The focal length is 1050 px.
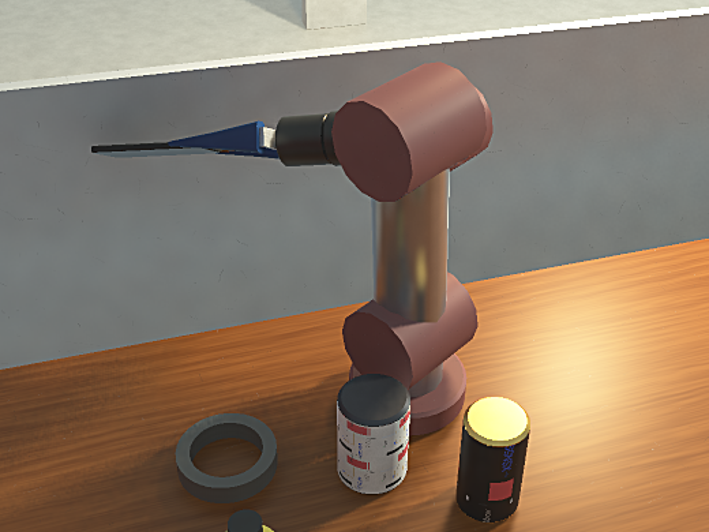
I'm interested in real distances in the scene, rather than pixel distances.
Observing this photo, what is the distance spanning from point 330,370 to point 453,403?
0.543 ft

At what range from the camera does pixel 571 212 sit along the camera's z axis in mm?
1672

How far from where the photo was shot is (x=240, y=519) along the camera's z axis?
0.924 meters

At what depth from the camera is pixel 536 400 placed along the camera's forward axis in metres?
1.204

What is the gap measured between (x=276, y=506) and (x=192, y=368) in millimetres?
232

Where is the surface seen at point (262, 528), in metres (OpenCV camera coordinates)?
(-0.080, 0.229, 0.923)

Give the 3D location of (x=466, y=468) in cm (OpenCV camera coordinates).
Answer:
(11.1, 20.1, 103.2)

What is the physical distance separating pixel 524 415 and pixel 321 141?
0.398 metres

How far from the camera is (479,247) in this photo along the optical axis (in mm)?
1661

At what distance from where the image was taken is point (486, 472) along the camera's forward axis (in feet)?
3.334

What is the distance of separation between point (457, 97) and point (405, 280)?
0.197 metres

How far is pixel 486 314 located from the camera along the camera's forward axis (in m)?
1.325

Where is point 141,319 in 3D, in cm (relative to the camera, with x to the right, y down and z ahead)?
(-31.0, 7.8, 155.7)

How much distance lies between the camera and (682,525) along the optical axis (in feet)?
3.480

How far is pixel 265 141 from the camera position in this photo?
3.933 ft

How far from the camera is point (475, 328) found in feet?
3.772
